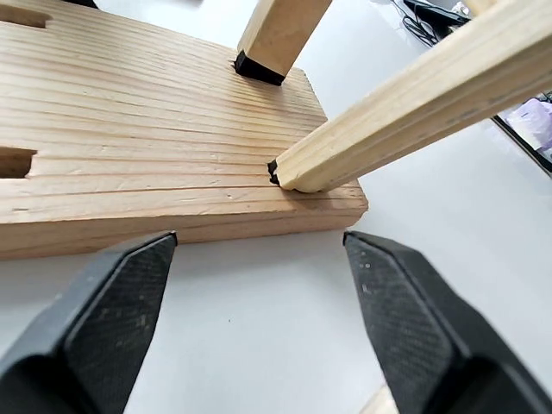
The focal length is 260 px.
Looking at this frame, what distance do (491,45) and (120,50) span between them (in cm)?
16.4

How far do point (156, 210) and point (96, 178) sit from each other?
25mm

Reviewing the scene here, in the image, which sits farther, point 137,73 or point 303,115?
point 303,115

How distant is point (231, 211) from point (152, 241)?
0.045 metres

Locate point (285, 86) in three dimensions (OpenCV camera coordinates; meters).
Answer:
(0.012, -0.105, 0.202)

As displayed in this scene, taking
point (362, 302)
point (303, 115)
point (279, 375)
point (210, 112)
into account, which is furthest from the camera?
point (303, 115)

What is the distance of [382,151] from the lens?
111 mm

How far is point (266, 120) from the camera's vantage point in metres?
0.170

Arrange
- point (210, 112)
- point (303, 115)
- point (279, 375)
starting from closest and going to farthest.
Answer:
point (279, 375)
point (210, 112)
point (303, 115)

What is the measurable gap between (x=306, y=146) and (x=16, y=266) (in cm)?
13.2

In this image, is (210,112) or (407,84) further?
(210,112)

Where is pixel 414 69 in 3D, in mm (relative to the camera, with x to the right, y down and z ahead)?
(52, -55, 95)

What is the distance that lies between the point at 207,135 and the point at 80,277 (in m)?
0.097

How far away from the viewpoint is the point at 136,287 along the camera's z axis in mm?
71

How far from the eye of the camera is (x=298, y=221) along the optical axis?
0.150 meters

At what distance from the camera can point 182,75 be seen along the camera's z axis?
0.503ft

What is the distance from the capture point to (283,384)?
117mm

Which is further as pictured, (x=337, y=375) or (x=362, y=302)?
(x=337, y=375)

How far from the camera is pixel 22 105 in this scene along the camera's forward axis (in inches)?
4.01

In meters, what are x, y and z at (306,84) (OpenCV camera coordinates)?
(0.031, -0.116, 0.219)

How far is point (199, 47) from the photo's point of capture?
6.85 inches

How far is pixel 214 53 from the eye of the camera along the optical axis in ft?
0.585

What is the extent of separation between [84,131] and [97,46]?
60 millimetres
